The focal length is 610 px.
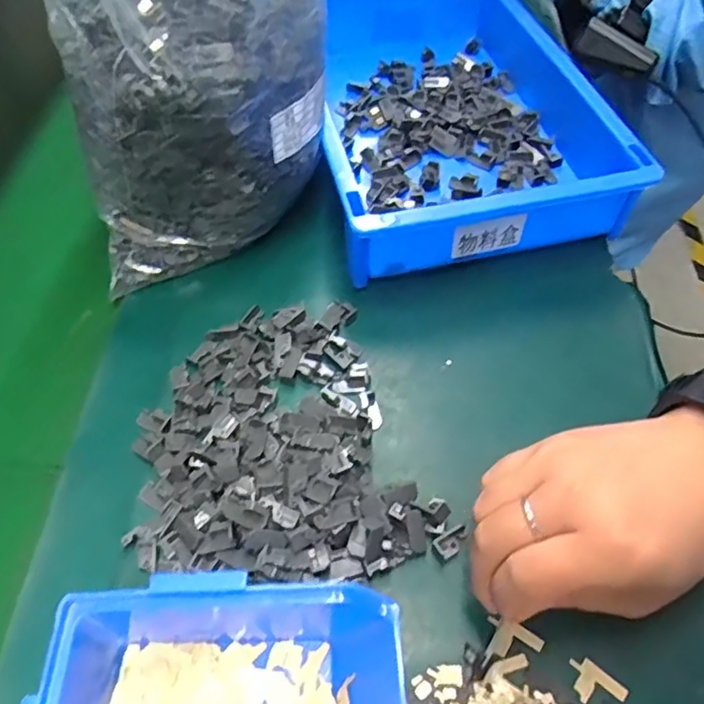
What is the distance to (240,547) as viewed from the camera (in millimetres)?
309

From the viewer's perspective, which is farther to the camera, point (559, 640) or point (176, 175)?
point (176, 175)

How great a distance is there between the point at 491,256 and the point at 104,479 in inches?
11.20

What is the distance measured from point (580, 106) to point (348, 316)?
239 mm

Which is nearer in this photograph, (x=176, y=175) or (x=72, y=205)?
(x=176, y=175)

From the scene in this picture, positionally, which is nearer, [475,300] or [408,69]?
[475,300]

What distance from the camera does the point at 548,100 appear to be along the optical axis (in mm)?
492

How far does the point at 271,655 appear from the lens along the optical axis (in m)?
0.29

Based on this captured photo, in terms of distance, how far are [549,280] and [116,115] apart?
0.30 meters

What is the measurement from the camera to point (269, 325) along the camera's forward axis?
1.302 ft

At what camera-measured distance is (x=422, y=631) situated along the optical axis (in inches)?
11.59

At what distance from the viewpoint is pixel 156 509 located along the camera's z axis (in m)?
0.33

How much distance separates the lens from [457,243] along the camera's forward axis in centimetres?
41.1

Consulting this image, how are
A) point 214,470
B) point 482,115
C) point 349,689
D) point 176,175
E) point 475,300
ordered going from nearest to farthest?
point 349,689 → point 214,470 → point 176,175 → point 475,300 → point 482,115

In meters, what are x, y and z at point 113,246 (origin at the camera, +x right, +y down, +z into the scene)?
(-0.164, -0.073, 0.427)

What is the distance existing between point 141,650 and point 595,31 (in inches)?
22.88

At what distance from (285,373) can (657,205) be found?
24.69 inches

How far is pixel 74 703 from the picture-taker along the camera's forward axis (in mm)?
268

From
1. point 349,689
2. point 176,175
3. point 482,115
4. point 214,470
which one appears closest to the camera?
point 349,689

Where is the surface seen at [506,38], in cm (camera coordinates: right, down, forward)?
(13.9, -28.3, 54.6)

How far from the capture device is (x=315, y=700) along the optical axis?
276 mm

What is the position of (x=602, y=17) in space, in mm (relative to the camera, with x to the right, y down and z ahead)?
(227, -303, 546)

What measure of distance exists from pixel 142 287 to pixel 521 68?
371mm
